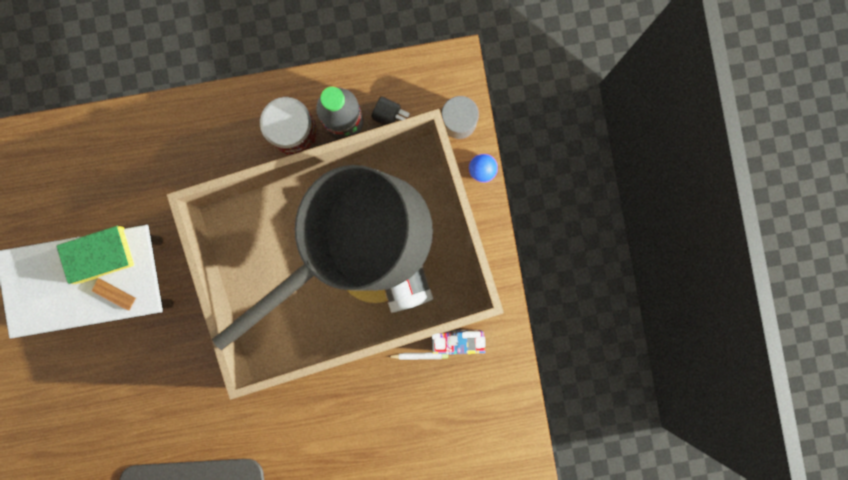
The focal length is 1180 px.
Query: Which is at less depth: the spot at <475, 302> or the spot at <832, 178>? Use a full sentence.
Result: Looking at the spot at <475, 302> and the spot at <832, 178>, the camera sits closer to the spot at <475, 302>.
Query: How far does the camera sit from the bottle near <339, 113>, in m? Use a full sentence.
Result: From the look of it, the bottle near <339, 113> is 1.64 m from the camera.
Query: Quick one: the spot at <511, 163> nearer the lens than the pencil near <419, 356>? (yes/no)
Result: no
